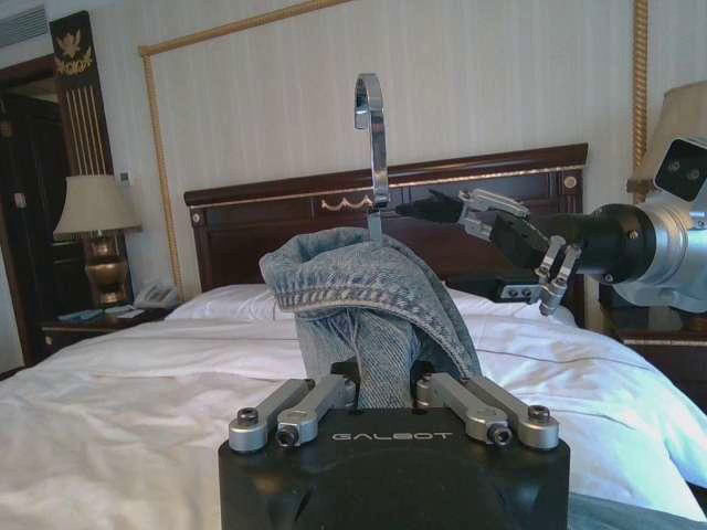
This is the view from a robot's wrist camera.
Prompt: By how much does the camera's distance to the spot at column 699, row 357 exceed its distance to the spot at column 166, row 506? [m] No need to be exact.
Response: 0.6 metres

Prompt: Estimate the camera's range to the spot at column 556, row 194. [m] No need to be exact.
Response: 1.8 metres

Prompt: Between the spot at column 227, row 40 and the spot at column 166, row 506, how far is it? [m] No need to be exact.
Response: 2.2 metres

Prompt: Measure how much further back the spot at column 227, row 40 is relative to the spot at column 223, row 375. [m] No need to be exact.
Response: 1.1 metres

